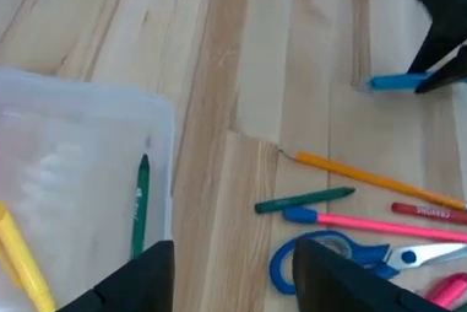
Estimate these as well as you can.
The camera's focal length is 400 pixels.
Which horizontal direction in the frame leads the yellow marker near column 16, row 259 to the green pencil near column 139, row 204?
Right.
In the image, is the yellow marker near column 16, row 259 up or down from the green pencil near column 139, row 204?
Down.
